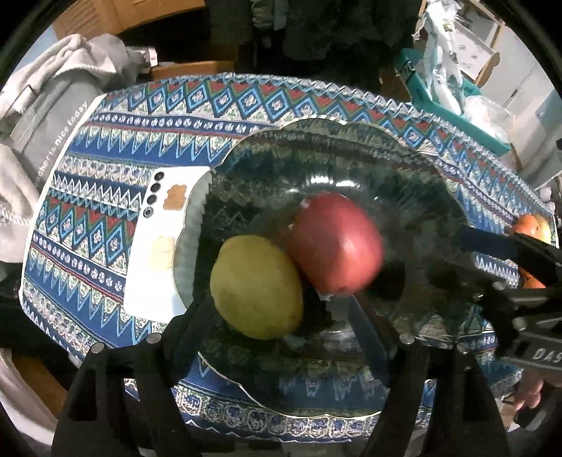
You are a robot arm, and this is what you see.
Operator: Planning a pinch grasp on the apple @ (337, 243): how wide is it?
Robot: 5.6cm
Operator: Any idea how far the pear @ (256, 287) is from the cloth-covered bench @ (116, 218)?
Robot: 19.3cm
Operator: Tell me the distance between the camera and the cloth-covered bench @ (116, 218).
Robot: 19.3cm
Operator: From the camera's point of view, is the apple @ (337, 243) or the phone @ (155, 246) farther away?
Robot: the phone
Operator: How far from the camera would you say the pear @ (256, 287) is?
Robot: 12.4cm
